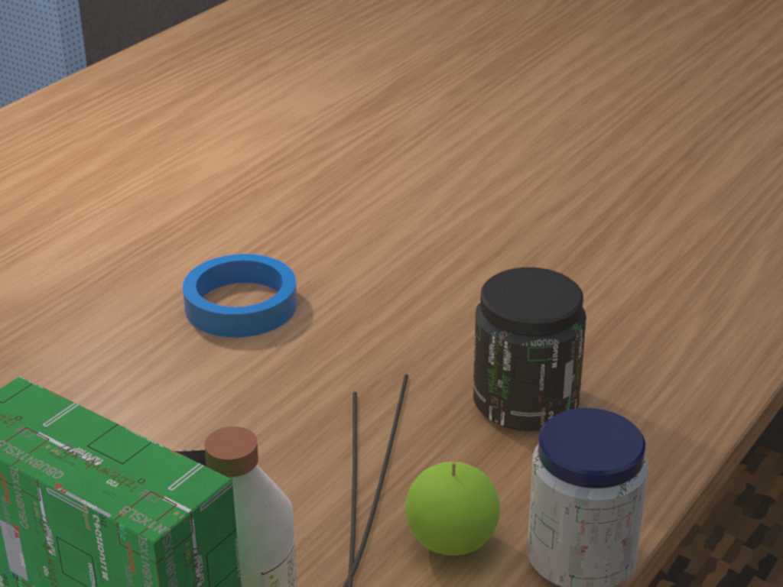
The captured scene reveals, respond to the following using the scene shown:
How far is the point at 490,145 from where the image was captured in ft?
4.976

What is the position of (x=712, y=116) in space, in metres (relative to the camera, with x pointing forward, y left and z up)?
(1.573, -0.355, 0.196)

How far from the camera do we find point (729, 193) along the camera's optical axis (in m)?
1.424

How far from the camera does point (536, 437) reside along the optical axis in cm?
109.8

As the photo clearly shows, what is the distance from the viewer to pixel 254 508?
812 mm

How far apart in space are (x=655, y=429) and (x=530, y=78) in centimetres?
66.3

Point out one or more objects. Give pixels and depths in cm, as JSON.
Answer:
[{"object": "jar", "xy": [586, 498], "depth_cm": 90.7}]

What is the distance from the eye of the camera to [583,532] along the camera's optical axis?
92.3 centimetres

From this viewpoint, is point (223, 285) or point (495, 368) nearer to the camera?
point (495, 368)

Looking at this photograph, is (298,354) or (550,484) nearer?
(550,484)

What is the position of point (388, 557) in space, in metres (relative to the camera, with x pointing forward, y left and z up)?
(0.987, 0.002, -0.184)

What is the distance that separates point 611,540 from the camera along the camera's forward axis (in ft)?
3.046

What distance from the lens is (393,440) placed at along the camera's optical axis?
42.98 inches

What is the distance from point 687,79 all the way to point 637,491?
0.849 meters

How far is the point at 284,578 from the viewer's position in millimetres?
841

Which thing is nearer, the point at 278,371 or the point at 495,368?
the point at 495,368

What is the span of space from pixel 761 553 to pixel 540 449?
4.826 ft

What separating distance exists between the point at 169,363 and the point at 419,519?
12.43 inches
